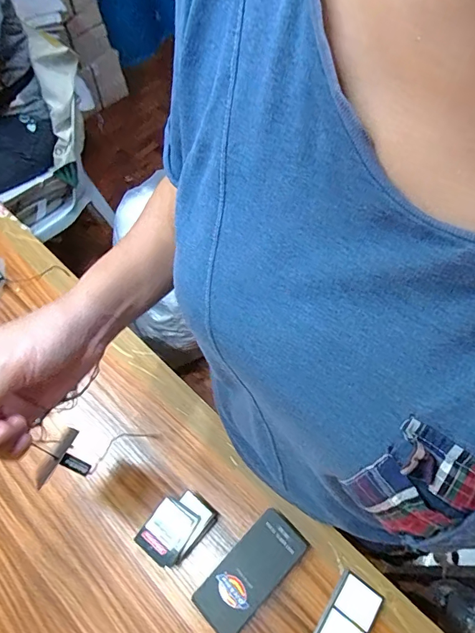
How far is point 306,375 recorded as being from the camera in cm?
21.3

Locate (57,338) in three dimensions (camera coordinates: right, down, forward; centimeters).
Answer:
(-11.2, 1.4, 25.8)

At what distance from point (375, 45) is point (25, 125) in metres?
1.23

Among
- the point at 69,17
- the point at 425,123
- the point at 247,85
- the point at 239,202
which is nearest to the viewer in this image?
the point at 425,123

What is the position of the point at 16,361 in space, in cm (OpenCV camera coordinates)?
(-12.9, 2.6, 24.3)

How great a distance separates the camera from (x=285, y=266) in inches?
8.26

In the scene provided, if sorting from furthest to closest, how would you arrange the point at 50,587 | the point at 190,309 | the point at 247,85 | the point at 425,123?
the point at 50,587 → the point at 190,309 → the point at 247,85 → the point at 425,123

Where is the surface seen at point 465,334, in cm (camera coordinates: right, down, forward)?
(8.6, 0.7, 15.6)

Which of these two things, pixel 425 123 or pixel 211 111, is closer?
pixel 425 123

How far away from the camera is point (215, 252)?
0.23 m

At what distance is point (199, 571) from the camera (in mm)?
424

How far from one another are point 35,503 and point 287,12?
0.51m

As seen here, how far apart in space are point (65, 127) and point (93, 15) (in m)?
1.27

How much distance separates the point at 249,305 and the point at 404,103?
0.12m

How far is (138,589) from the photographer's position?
0.42m

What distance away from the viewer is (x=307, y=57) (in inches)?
6.39

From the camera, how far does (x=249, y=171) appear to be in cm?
20.6

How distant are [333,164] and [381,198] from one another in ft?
0.09

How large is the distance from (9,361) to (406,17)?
25.0cm

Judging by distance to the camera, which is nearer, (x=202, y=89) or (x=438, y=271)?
(x=438, y=271)

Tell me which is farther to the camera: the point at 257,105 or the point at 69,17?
the point at 69,17

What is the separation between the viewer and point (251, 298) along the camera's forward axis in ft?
0.74

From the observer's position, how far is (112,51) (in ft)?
7.21
